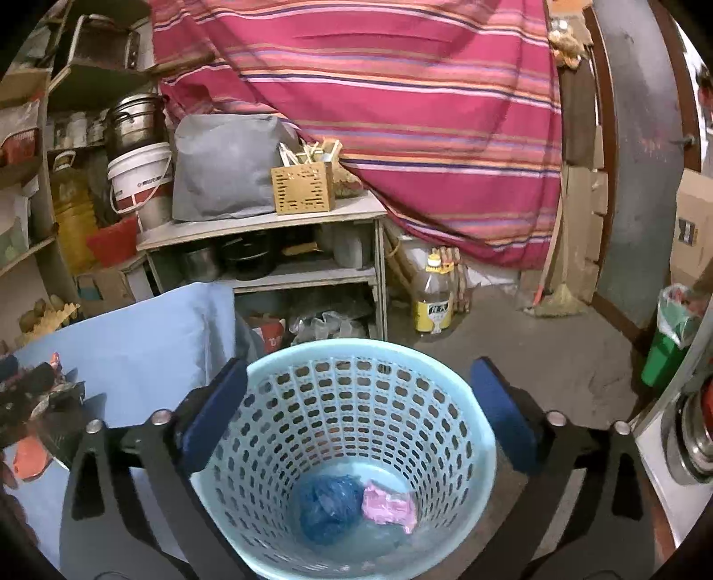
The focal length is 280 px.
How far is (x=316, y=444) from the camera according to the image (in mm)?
336

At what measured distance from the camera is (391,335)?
1084 millimetres

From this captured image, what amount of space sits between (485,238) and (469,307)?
1.093 feet

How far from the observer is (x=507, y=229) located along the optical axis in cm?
111.3

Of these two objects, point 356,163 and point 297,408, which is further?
point 356,163

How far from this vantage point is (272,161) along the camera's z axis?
69.6 centimetres

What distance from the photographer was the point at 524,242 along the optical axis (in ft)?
3.816

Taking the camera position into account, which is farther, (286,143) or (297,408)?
(286,143)

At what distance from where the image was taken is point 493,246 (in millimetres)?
1153

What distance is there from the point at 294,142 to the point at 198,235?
41.9cm

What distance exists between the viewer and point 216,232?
677mm

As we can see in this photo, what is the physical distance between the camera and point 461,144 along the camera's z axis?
3.038 ft

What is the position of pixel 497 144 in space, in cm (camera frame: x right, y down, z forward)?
(58.9, -58.1, 93.1)

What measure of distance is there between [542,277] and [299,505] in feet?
4.432

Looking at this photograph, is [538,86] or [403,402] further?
[538,86]

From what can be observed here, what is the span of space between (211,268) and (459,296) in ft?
3.294

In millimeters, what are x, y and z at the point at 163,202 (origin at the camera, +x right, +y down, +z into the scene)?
(-747, -316, 841)

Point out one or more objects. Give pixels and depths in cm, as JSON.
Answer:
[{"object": "basket", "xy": [446, 401], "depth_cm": 24.4}, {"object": "blue bag", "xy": [330, 504], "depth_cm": 27.7}]
